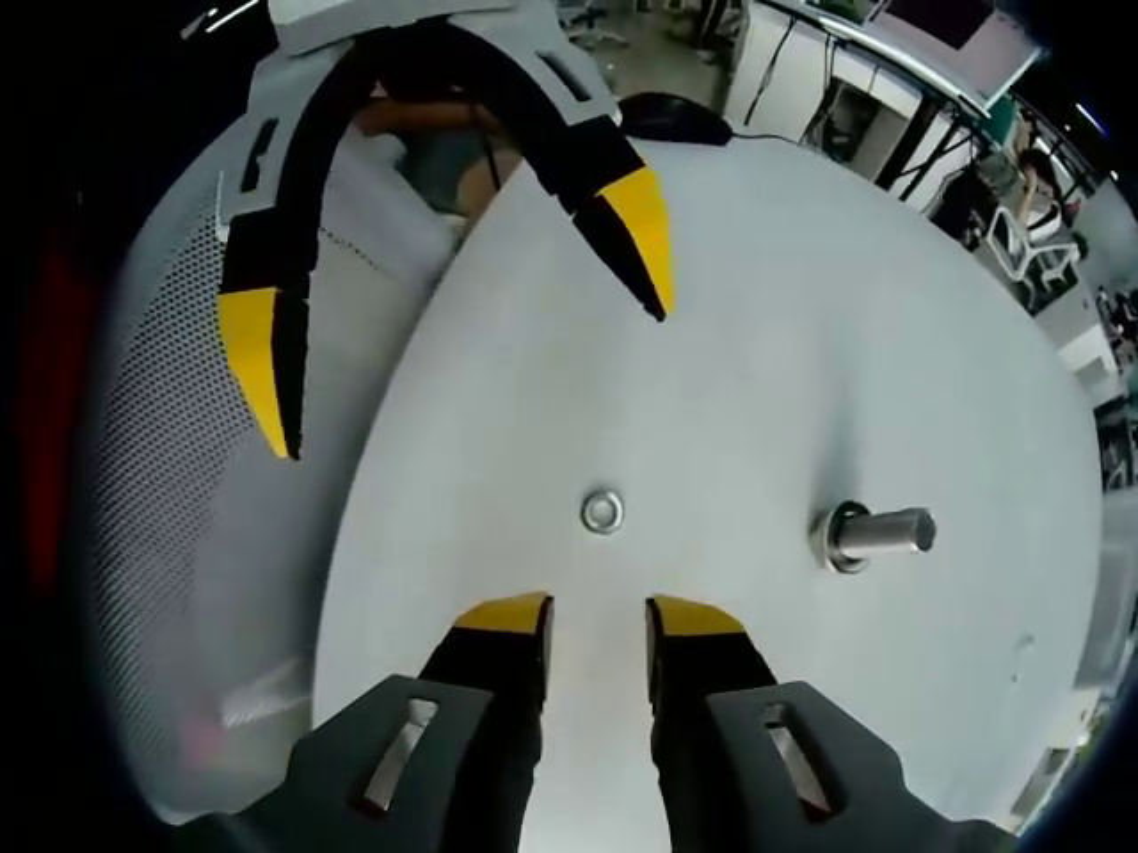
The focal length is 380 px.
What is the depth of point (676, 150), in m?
0.240
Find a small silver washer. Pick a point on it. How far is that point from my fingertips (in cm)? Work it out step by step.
Where the fingertips would meet: pixel (594, 607), depth ≈ 12.5 cm
Small silver washer: pixel (601, 507), depth ≈ 16.5 cm
Forward = object depth − fingertip depth = 16.5 − 12.5 = 4.0 cm
Right of the fingertips ≈ 0.4 cm
Down from the fingertips ≈ -3.0 cm
Straight-line distance = √(forward² + right² + down²) = √(4.0² + 0.4² + (-3.0)²) = 5.0 cm
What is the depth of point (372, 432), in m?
0.177
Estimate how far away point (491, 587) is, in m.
0.156
